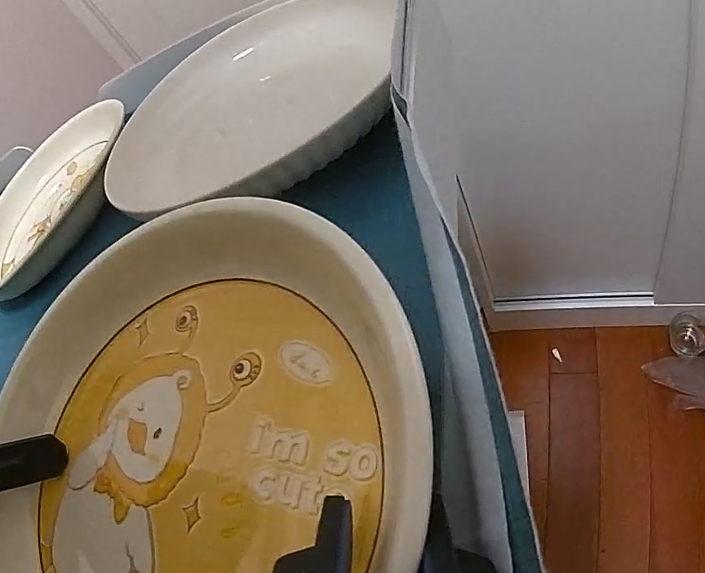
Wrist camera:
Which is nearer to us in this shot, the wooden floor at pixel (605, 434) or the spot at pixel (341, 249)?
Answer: The spot at pixel (341, 249)
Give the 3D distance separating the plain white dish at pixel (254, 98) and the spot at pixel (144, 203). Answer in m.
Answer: 0.086 metres
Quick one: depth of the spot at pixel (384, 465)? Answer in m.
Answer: 0.123 metres
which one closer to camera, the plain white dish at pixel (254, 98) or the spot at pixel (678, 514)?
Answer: The plain white dish at pixel (254, 98)
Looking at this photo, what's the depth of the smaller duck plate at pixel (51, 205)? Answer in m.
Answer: 0.328 metres
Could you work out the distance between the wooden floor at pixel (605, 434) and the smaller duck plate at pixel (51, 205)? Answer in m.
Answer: 0.808 metres
